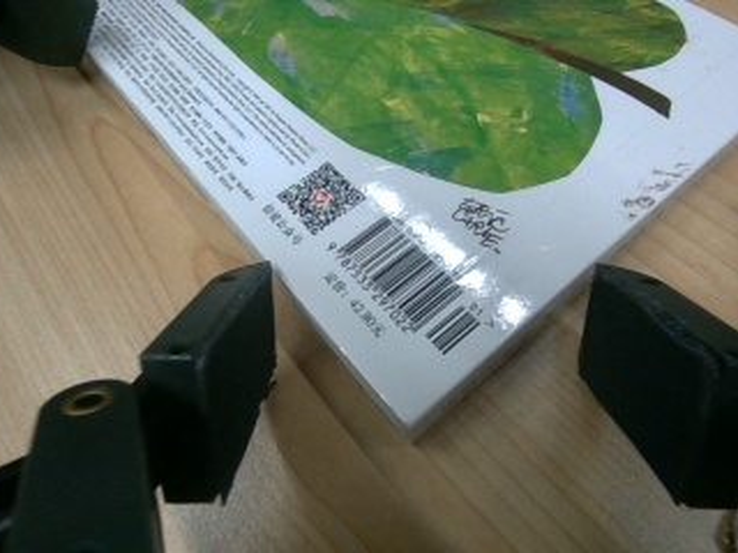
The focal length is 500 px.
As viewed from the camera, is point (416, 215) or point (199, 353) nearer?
point (199, 353)

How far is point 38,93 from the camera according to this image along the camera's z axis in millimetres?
155

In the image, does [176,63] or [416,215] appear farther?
[176,63]

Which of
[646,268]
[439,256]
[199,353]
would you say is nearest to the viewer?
[199,353]

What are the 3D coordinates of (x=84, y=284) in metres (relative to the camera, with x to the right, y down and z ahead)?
(-0.069, 0.002, 0.122)

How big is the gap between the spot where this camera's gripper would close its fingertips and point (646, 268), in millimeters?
53

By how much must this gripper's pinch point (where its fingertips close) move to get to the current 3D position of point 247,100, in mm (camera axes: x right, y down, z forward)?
(-40, -48, 6)

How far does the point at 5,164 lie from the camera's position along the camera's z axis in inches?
5.59

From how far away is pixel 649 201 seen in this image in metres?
0.092

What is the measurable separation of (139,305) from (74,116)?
7.1cm

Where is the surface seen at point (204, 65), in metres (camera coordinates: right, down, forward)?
(-0.042, -0.054, 0.129)

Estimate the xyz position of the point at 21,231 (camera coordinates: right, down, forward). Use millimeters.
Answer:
(-90, -12, 131)

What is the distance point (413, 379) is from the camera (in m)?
0.082

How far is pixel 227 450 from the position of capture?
0.070 meters

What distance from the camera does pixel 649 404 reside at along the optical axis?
0.072 m

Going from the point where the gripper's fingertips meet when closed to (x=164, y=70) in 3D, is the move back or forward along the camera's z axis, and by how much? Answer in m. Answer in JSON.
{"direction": "forward", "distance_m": 0.019}

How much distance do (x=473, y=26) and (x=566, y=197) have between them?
0.057 m

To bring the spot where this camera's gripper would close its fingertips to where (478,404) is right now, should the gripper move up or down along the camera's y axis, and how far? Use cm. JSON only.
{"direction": "down", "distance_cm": 2.0}

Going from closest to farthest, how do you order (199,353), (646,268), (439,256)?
(199,353) < (439,256) < (646,268)

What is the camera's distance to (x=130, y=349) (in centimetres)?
11.3

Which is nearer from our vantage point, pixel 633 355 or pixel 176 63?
pixel 633 355

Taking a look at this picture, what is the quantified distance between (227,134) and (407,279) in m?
0.056

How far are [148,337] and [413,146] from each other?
7.3 centimetres

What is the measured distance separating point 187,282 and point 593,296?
89 millimetres

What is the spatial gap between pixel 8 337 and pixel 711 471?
0.457ft

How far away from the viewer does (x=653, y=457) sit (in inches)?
2.79

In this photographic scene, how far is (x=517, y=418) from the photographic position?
10.0 cm
